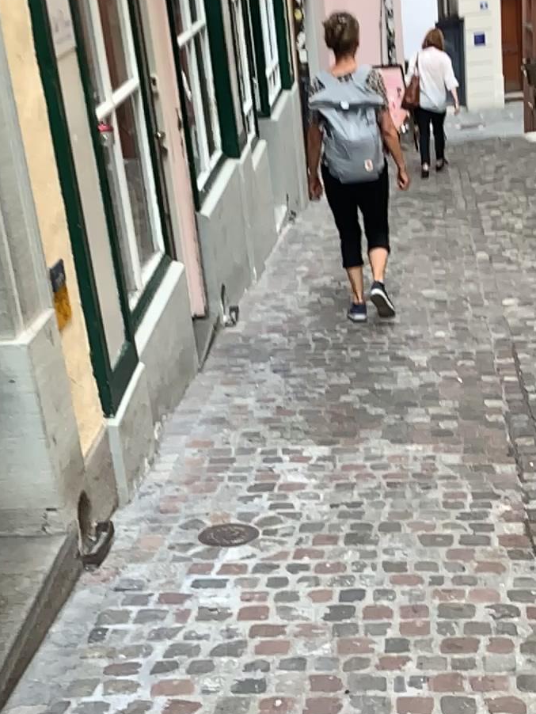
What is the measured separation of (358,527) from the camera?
4056 mm

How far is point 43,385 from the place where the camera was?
352 cm

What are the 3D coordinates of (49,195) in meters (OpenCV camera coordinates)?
(-0.62, -0.46, 3.70)

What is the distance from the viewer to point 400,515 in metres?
4.14

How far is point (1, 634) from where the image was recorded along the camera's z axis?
3.24 meters

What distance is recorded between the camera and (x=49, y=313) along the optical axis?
3.60 m

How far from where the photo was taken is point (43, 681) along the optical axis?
315cm

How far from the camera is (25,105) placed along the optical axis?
140 inches

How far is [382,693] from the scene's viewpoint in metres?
3.00

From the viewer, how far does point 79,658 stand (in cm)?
327
